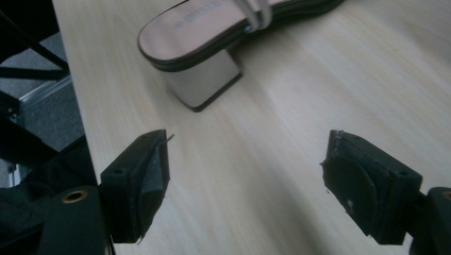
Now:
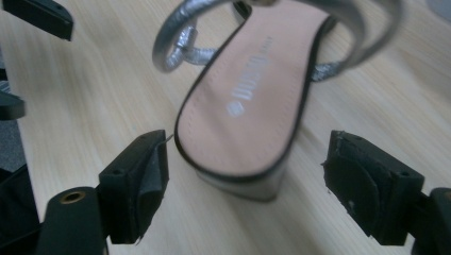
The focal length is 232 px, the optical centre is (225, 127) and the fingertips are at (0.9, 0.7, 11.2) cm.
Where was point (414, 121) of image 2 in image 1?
[414, 81]
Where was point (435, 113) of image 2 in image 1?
[435, 73]
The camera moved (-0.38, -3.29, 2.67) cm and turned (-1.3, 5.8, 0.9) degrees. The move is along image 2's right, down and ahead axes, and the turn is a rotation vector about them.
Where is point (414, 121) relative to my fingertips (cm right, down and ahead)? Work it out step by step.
Match in image 1: (414, 81)
Lens distortion: small
Without the rotation = (414, 81) rotated by (1.3, -5.8, -0.9) degrees = (378, 76)
Shift in y = 76 - 121 = -45 px
Pixels from centre = 76 - 127 = -51 px
Depth = (focal length × move down - pixels from centre × move ahead) / shift = (232 × (-3.29) - (-51) × 2.67) / (-45) = (-763.28 - (-136.17)) / (-45) = -627.11 / (-45) = 13.9 cm
Right of the camera ≈ 11.5 cm
Down from the camera ≈ -0.3 cm
Offset = (right, down, depth) - fingertips = (11.5, -0.3, 13.9) - (0.9, 0.7, 11.2) = (10.6, -1.0, 2.7) cm
Is that point where the fingertips would close? no
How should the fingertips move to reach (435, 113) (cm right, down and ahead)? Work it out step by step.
Match in image 1: (435, 73)
Lens distortion: small
Without the rotation = (435, 73) rotated by (1.3, -5.8, -0.9) degrees = (396, 69)
Shift in y = 69 - 113 = -44 px
Pixels from centre = 69 - 127 = -58 px
Depth = (focal length × move down - pixels from centre × move ahead) / shift = (232 × (-3.29) - (-58) × 2.67) / (-44) = (-763.28 - (-154.86)) / (-44) = -608.42 / (-44) = 13.8 cm
Right of the camera ≈ 12.7 cm
Down from the camera ≈ -0.9 cm
Offset = (right, down, depth) - fingertips = (12.7, -0.9, 13.8) - (0.9, 0.7, 11.2) = (11.8, -1.6, 2.6) cm
Is that point where the fingertips would close? no
